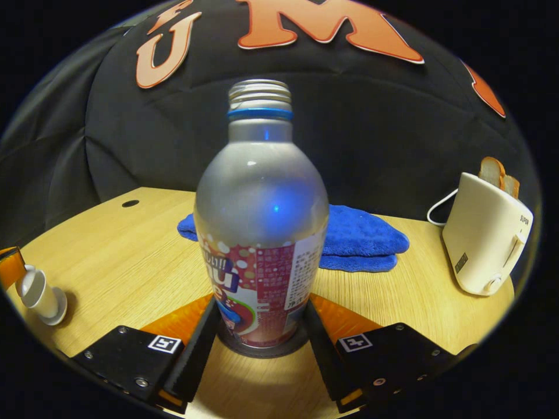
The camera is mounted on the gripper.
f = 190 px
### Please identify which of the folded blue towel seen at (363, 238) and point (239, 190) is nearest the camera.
point (239, 190)

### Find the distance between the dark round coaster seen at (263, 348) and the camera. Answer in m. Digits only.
0.130

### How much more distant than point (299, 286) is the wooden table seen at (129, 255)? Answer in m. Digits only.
0.168

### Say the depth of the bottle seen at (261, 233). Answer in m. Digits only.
0.064

